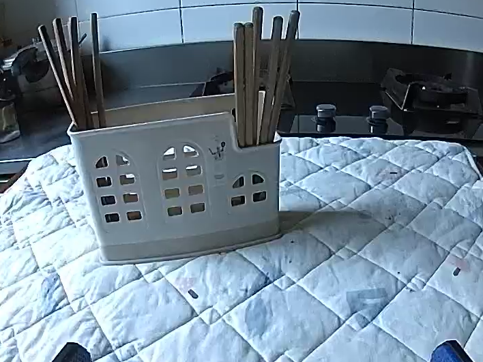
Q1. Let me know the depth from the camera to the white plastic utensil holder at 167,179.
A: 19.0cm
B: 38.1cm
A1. B

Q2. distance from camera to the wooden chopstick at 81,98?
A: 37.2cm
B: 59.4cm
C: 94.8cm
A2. A

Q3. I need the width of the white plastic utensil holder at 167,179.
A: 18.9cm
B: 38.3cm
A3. A

